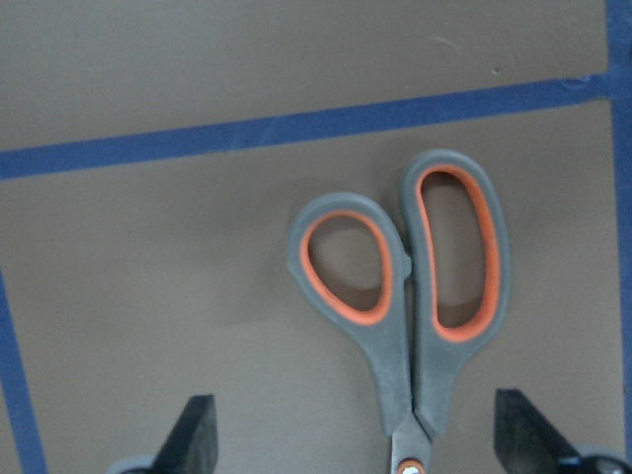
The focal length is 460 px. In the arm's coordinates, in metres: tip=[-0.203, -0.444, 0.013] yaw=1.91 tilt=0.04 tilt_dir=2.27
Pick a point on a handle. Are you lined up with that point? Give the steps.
Handle: at (444, 348)
Where the gripper would land: (347, 382)
Gap right in the picture ~ 0.035 m
Gap up in the picture ~ 0.016 m
Picture right, in the arm's axes = (cos(yaw), sin(yaw)) = (cos(1.91), sin(1.91)) = (-0.333, 0.943)
Picture up, in the arm's axes = (-sin(yaw), cos(yaw)) = (-0.943, -0.333)
Move = gap right * picture right + gap up * picture up = 0.035 * (-0.333, 0.943) + 0.016 * (-0.943, -0.333) = (-0.027, 0.028) m
Target = tip + move = (-0.203, -0.444) + (-0.027, 0.028) = (-0.230, -0.416) m
Distance to move = sqrt((-0.027)**2 + 0.028**2) = 0.039 m
Lined up (within 0.02 m)? 0.039 >= 0.02, so no
